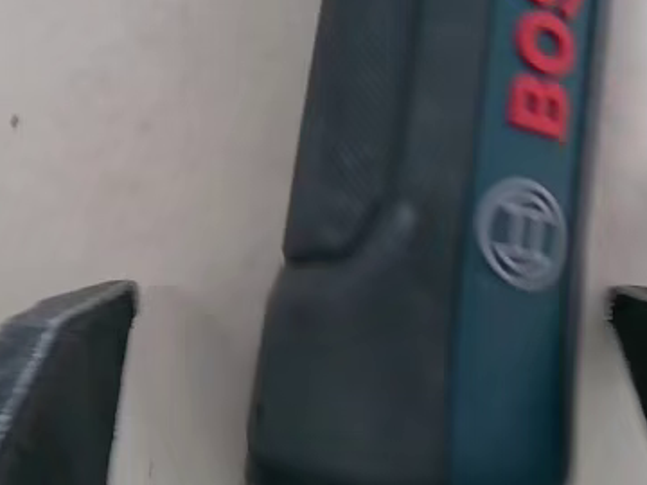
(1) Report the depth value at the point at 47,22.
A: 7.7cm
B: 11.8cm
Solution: B: 11.8cm
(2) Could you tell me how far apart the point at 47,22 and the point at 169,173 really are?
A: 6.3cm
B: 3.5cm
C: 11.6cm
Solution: B: 3.5cm
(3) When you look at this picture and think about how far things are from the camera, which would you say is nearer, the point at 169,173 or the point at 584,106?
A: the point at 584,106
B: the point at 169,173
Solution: A: the point at 584,106
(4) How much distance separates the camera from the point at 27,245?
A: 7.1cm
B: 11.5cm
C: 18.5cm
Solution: B: 11.5cm
